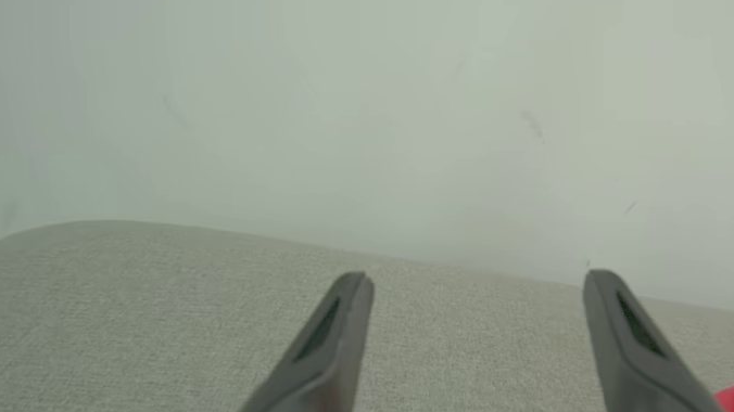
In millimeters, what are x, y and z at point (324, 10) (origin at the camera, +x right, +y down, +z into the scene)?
(-41, -189, 526)

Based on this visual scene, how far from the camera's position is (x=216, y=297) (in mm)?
333

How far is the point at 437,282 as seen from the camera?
1.198ft

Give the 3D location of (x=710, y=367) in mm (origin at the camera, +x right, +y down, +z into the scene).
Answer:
(211, 101, 297)

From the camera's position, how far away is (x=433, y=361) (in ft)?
0.940

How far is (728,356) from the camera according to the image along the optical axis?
0.310m

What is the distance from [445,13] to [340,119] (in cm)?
15.3

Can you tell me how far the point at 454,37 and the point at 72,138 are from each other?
405 millimetres

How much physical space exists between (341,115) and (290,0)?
119 mm

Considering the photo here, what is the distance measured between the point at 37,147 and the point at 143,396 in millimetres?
443

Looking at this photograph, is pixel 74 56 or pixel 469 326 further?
pixel 74 56

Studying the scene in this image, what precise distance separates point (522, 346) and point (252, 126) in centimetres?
38.4

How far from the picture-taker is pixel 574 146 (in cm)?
56.1

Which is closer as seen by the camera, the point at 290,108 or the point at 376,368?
the point at 376,368

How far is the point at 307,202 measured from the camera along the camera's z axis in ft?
2.008

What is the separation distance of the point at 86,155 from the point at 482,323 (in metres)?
0.476

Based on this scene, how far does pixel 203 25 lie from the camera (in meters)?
0.542

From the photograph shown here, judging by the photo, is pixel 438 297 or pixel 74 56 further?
pixel 74 56

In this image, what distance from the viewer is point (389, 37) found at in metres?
0.532

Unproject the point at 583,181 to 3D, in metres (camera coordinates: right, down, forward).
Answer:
(0.245, -0.028, 0.577)

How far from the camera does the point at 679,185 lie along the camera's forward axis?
22.35 inches
